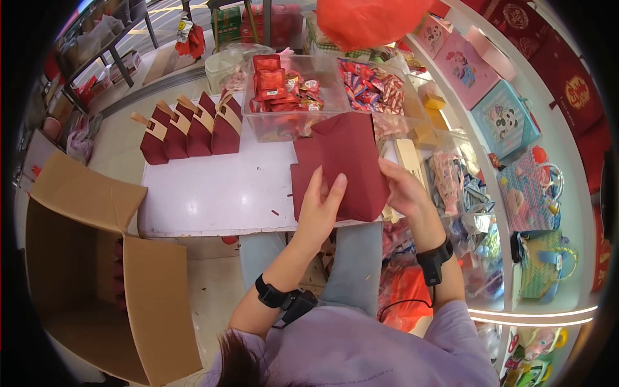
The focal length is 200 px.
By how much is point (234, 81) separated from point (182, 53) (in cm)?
97.6

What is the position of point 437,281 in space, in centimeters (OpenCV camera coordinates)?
(21.4, 15.3, 27.6)

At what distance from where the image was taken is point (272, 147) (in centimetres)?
54.9

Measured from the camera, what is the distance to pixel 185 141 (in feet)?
1.437

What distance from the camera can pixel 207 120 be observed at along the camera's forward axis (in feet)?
1.474

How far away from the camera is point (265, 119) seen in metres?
0.485

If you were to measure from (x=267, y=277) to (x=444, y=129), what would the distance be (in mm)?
783

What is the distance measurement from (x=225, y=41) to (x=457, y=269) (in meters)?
2.281

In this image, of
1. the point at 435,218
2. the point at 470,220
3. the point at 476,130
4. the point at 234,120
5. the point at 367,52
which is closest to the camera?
the point at 435,218

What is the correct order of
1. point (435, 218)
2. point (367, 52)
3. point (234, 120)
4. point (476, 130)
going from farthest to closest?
point (367, 52)
point (476, 130)
point (234, 120)
point (435, 218)

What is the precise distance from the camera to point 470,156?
65.3cm

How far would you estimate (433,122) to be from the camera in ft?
2.041

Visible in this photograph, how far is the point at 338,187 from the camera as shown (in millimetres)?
279

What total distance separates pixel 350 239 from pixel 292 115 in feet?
1.261

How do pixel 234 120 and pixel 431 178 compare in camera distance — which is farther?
pixel 431 178

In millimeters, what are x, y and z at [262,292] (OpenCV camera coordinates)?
(-84, 154, 278)

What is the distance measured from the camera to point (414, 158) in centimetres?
57.7

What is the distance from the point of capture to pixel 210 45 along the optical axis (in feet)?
5.637

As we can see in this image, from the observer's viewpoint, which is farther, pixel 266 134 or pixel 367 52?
pixel 367 52

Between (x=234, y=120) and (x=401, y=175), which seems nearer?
(x=401, y=175)

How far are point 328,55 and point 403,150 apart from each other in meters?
0.667

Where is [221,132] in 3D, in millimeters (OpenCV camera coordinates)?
(-253, -168, 472)

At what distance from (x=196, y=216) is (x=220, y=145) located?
204mm
